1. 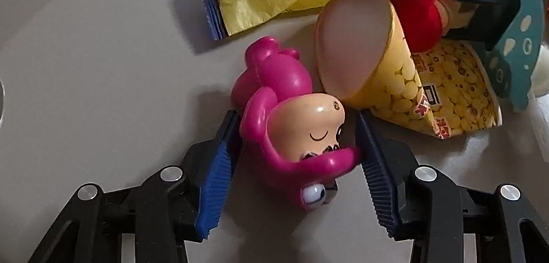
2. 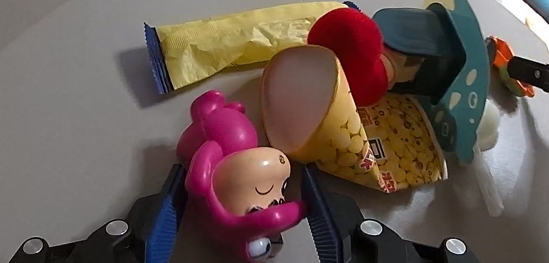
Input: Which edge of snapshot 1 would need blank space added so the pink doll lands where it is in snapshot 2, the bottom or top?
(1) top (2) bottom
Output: 1
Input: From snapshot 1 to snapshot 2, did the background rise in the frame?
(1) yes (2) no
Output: 2
